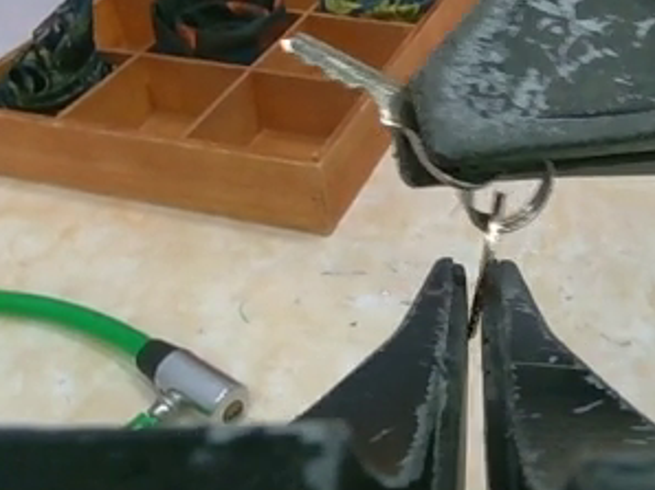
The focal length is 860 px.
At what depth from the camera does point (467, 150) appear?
102 mm

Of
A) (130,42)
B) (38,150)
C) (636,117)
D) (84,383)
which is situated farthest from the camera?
(130,42)

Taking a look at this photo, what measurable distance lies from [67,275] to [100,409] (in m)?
0.103

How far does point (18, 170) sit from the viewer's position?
56.7 centimetres

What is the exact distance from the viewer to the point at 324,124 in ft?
1.808

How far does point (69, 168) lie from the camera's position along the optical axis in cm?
54.7

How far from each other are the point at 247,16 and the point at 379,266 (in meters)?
0.229

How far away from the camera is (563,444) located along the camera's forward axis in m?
0.071

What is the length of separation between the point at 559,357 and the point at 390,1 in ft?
1.858

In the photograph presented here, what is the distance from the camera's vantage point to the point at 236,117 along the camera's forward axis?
546mm

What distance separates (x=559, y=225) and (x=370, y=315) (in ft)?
0.399

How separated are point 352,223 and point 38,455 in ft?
1.516

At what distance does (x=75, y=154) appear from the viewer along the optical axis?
0.534 meters

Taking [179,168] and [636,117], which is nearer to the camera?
[636,117]

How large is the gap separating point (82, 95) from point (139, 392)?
0.727 ft

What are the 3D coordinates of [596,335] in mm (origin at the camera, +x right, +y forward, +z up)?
(131, 407, -44)

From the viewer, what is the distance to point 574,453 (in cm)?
6.6

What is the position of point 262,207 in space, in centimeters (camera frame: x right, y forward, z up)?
(-3.5, 49.9, 2.2)

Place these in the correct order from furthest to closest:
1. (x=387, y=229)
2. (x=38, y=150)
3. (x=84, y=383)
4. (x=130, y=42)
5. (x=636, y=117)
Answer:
1. (x=130, y=42)
2. (x=38, y=150)
3. (x=387, y=229)
4. (x=84, y=383)
5. (x=636, y=117)

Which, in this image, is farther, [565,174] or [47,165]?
[47,165]

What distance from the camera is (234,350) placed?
435mm

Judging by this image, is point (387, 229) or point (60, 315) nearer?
point (60, 315)

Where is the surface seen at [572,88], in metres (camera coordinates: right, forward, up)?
(0.032, 0.107, 0.020)
